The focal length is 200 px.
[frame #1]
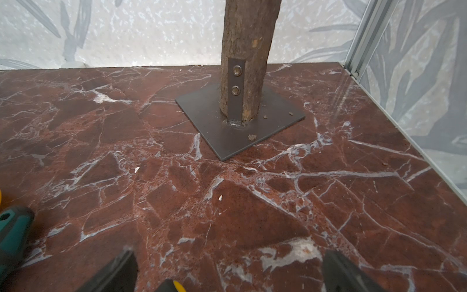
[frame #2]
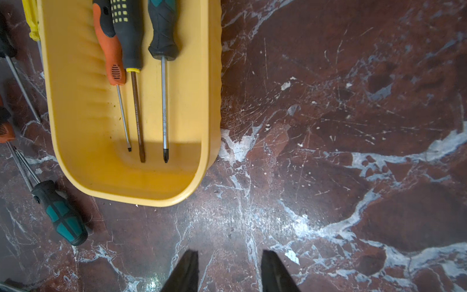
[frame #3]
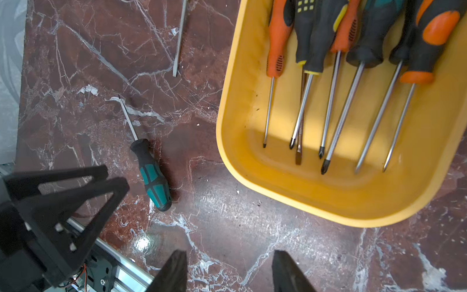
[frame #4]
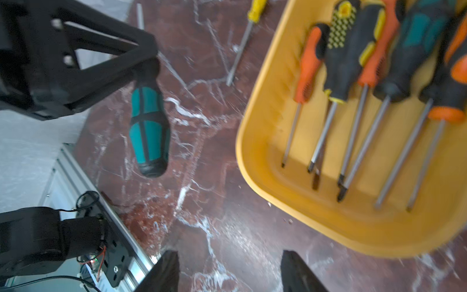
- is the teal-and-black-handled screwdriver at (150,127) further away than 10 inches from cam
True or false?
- false
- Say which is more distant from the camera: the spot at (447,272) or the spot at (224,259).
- The spot at (224,259) is the farther one.
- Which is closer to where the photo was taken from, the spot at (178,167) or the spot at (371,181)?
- The spot at (371,181) is nearer.
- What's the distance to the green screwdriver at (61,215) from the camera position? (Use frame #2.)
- The green screwdriver at (61,215) sits about 10.1 inches away.
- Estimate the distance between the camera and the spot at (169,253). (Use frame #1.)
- Estimated at 6.6 inches.
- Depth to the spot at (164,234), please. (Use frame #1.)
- 7.0 inches.
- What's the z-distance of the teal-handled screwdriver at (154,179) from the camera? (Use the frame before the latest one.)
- Close to 10.4 inches.
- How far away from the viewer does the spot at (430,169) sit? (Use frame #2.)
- The spot at (430,169) sits about 6.5 inches away.
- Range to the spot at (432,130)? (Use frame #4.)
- Somewhere near 7.1 inches.
